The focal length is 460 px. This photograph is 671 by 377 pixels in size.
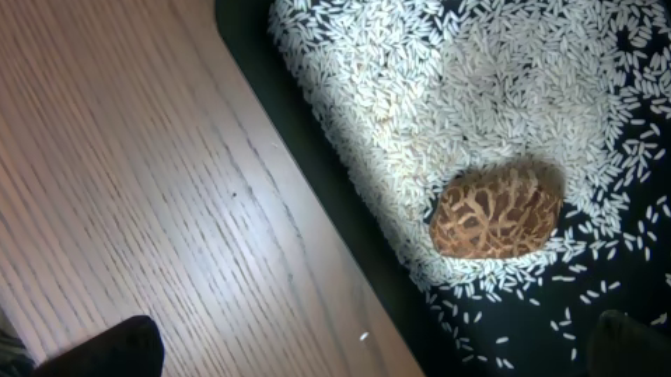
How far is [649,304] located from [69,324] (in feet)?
1.065

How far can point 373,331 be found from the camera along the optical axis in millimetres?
253

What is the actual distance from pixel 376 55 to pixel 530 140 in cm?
8.6

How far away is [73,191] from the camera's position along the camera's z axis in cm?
26.2

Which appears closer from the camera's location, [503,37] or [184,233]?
[503,37]

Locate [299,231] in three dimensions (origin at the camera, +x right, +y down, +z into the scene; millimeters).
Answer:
(-19, 23, 246)

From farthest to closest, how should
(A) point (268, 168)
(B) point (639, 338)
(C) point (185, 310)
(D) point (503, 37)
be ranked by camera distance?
(C) point (185, 310) > (A) point (268, 168) > (D) point (503, 37) > (B) point (639, 338)

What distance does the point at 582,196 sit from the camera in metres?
0.216

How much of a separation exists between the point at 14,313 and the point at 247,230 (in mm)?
155

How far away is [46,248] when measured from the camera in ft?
0.895

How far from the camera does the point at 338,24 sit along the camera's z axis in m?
0.217

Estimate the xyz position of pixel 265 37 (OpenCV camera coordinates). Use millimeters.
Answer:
(-34, -74, 224)

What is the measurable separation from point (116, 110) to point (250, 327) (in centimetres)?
13.8

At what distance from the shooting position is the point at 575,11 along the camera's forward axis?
19.8cm

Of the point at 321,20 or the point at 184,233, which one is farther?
the point at 184,233

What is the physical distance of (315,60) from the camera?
22.3cm

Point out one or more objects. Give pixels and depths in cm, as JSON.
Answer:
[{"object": "rice", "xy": [485, 65], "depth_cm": 21.0}]

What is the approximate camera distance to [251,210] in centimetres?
24.8
